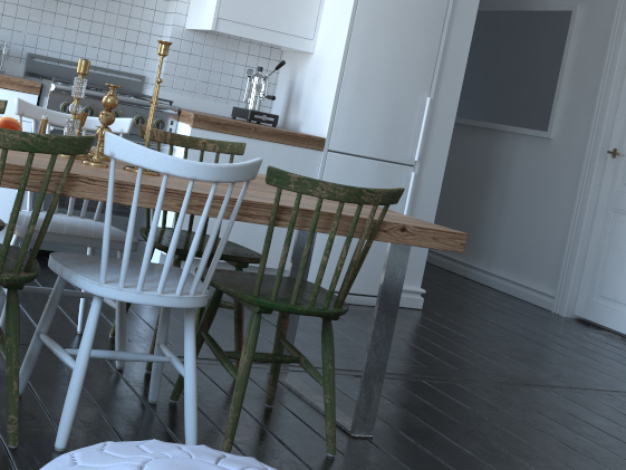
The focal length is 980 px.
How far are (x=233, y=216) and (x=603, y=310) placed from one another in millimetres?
4470

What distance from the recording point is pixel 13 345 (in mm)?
2519

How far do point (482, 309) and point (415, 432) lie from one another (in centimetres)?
299

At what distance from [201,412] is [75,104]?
1050 mm

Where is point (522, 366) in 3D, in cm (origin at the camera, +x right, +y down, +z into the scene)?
(99, 62, 494)

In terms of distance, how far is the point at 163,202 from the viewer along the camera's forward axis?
2.63 m

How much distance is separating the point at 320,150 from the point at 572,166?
2348mm

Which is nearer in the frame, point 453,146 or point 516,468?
point 516,468

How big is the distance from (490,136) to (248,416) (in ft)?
16.0

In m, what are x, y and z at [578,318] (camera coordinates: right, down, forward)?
(1.80, 0.55, 7.04)

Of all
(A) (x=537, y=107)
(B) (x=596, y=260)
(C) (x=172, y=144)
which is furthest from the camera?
(A) (x=537, y=107)

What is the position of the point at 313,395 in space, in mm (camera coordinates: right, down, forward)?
(-5, 563, 3581)

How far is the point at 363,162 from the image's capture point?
17.8 ft

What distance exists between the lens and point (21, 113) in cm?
344

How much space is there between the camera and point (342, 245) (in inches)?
215

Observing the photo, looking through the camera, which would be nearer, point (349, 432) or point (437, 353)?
point (349, 432)

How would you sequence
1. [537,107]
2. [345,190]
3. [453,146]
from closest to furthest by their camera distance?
[345,190] < [537,107] < [453,146]

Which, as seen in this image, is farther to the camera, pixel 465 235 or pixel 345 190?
pixel 465 235

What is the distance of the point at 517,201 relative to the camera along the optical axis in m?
7.33

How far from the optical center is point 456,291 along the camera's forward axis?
6876 mm

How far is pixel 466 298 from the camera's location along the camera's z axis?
6683 mm

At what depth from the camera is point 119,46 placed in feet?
18.0

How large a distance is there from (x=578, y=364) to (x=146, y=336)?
2.45 m
